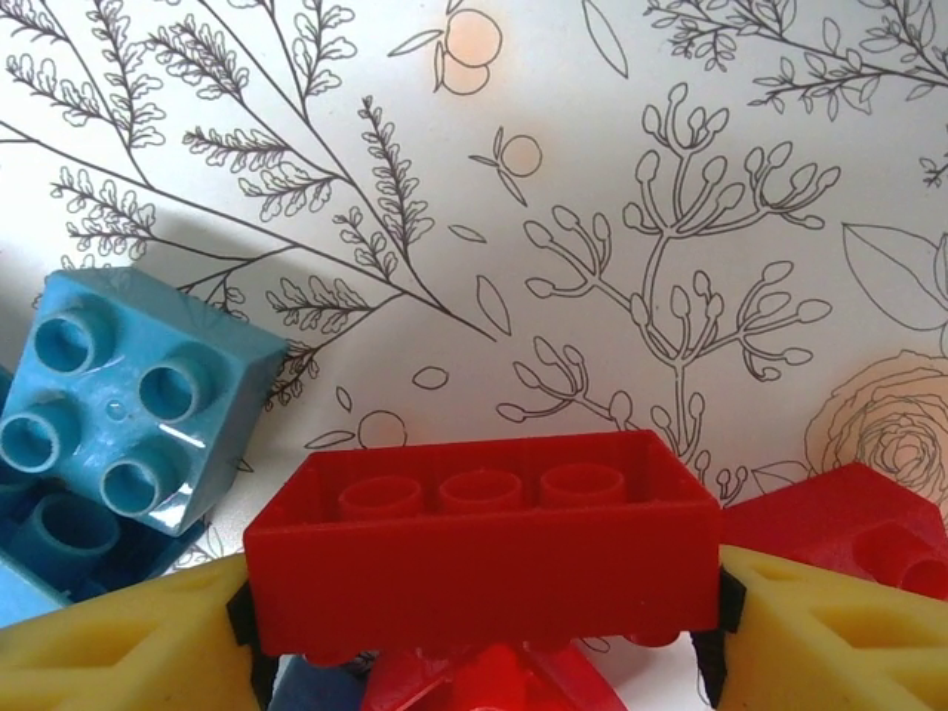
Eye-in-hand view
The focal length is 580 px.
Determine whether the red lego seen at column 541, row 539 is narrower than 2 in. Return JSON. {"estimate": true}
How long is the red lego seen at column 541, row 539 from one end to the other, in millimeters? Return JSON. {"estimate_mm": 61}
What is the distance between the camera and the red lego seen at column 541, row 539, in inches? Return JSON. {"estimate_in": 3}
